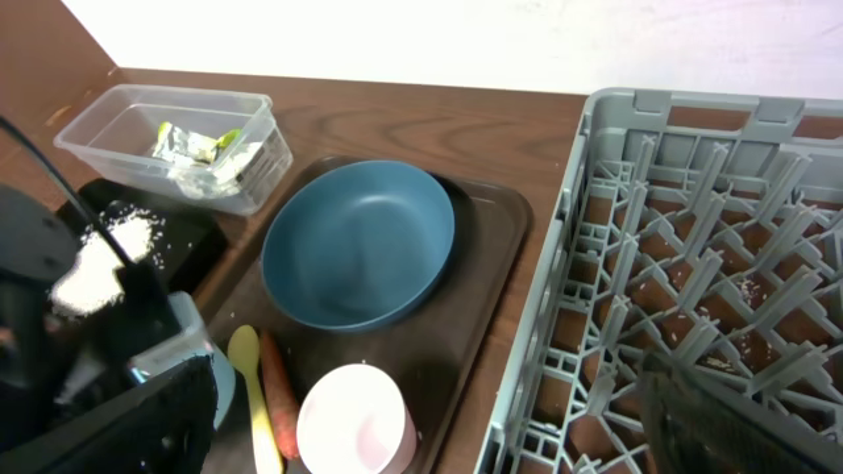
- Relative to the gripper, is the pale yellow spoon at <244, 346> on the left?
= Yep.
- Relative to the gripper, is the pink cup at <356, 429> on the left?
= Yep.
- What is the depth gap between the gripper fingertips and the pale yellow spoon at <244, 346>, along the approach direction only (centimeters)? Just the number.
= 27.1
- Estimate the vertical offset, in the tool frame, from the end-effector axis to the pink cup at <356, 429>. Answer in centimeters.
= down 16.5
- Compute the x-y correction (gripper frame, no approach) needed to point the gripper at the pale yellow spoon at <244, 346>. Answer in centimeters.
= left 17.6 / down 21.0
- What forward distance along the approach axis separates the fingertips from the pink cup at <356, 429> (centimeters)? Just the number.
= 13.2
